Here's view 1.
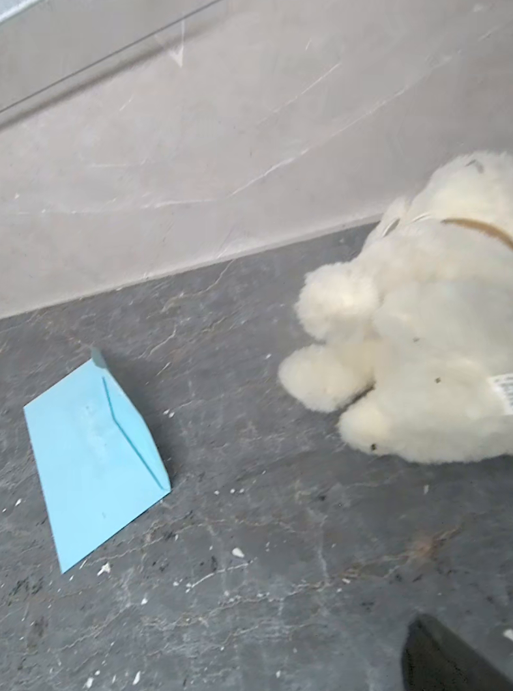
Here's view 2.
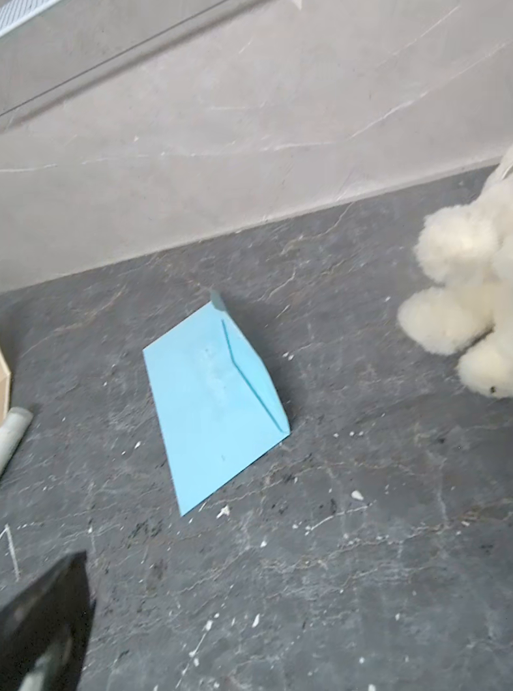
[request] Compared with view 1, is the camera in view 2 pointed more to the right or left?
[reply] left
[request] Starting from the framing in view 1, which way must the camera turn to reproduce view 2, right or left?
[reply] left
